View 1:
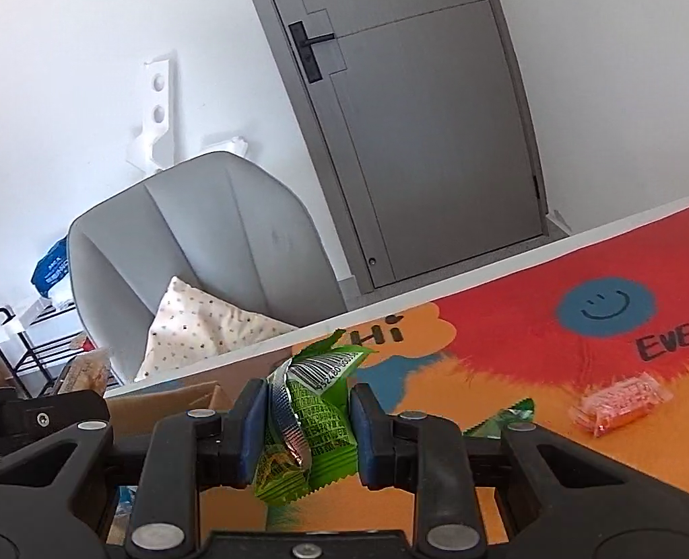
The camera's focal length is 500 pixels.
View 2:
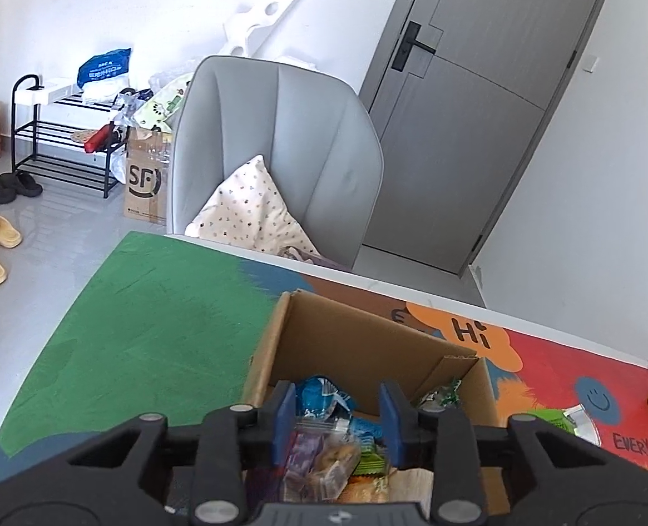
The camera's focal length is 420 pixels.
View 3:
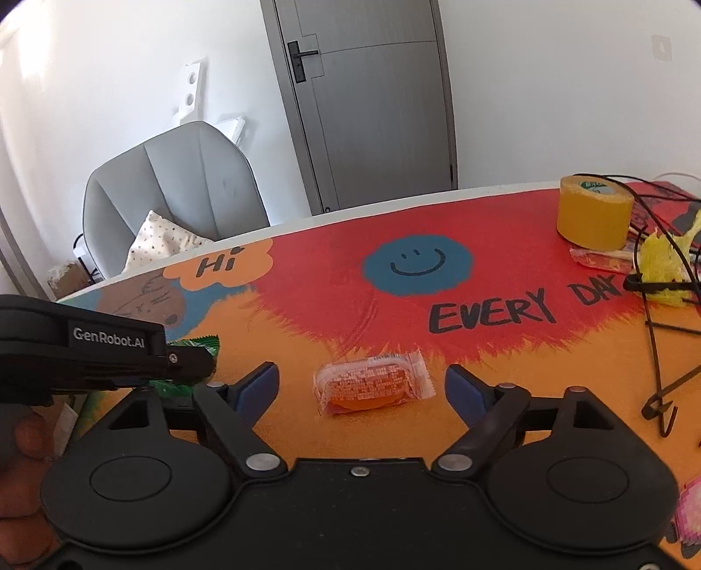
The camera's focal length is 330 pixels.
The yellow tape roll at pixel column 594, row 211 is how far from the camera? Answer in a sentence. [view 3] From where the picture was taken, the yellow tape roll at pixel column 594, row 211 is about 22.9 cm away.
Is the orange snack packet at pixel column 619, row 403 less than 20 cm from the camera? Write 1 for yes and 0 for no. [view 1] 0
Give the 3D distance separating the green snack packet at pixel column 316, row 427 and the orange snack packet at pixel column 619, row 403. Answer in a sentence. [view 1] A straight line from the green snack packet at pixel column 316, row 427 to the orange snack packet at pixel column 619, row 403 would be 25.1 cm long.
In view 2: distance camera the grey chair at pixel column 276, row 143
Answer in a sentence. The range from the camera to the grey chair at pixel column 276, row 143 is 83.2 cm.
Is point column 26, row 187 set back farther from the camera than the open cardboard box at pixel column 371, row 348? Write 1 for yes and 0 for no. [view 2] 1
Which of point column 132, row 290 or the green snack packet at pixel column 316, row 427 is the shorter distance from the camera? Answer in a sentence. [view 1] Measured from the camera, the closer of point column 132, row 290 and the green snack packet at pixel column 316, row 427 is the green snack packet at pixel column 316, row 427.
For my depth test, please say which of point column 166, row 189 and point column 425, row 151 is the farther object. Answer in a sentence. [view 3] Of point column 166, row 189 and point column 425, row 151, the camera is farther from point column 425, row 151.
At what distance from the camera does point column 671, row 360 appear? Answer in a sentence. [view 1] In camera coordinates, point column 671, row 360 has a depth of 32.1 cm.
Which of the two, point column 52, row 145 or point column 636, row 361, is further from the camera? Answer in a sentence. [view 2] Of point column 52, row 145 and point column 636, row 361, the one farther from the camera is point column 52, row 145.
